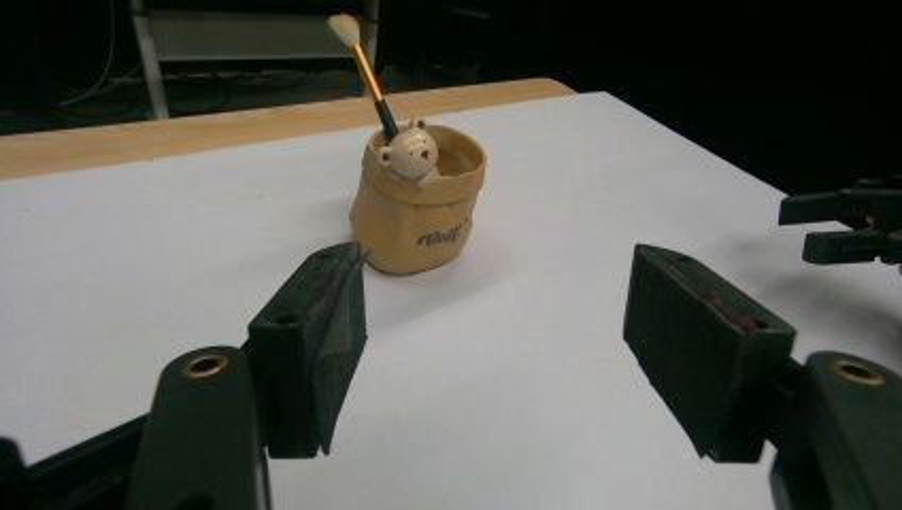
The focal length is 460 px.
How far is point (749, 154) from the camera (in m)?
0.75
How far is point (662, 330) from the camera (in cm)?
8.7
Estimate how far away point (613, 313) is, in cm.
33.0
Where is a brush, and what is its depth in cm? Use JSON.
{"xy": [343, 24], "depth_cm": 27.8}
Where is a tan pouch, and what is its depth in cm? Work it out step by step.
Pixel: (411, 219)
Endpoints: (360, 187), (470, 211)
Apparent size = √((470 - 360)² + (211 - 187)²) = 113 px
Real size ≈ 7.2 cm
Depth = focal length · real size / apparent size = 460 · 7.2 / 113 = 29.3 cm
